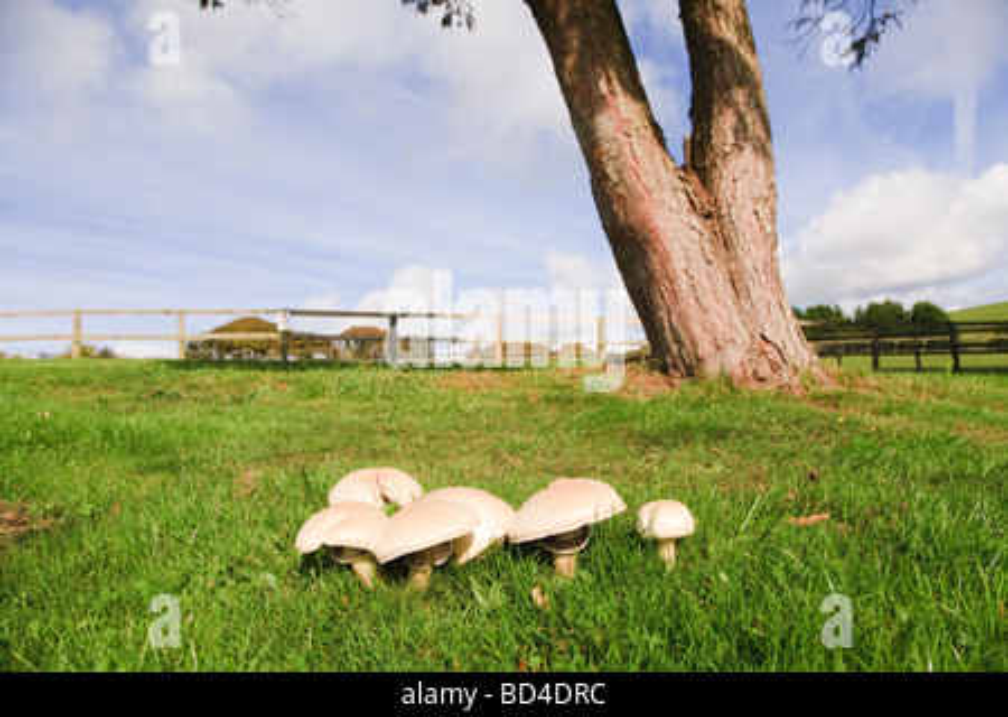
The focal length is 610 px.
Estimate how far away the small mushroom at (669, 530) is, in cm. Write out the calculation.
Opposite edges: (637, 511), (676, 560)
Actual size: about 21.9 cm
Size in pixels = sqrt((676 - 637)^2 + (560 - 511)^2) = 63 px
Depth = focal length * actual size / size in pixels = 610 * 21.9 / 63 = 212.0 cm
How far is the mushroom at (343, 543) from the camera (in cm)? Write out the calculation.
Opposite edges: (295, 538), (380, 537)
Actual size: about 28.2 cm
Size in pixels = sqrt((380 - 295)^2 + (538 - 537)^2) = 85 px
Depth = focal length * actual size / size in pixels = 610 * 28.2 / 85 = 202.4 cm
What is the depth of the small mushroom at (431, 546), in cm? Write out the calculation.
Opposite edges: (383, 565), (449, 501)
Actual size: about 28.2 cm
Size in pixels = sqrt((449 - 383)^2 + (565 - 501)^2) = 92 px
Depth = focal length * actual size / size in pixels = 610 * 28.2 / 92 = 187.0 cm
